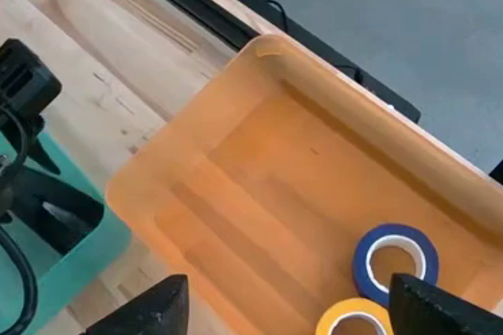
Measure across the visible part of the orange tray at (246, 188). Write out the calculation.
Physical size ≈ 20.7 cm
Edge pixels: (229, 327), (423, 134)
Size in pixels = √((423 − 229)² + (327 − 134)²) = 274 px
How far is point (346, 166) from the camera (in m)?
0.37
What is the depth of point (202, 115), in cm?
35.6
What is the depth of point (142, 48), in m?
0.45
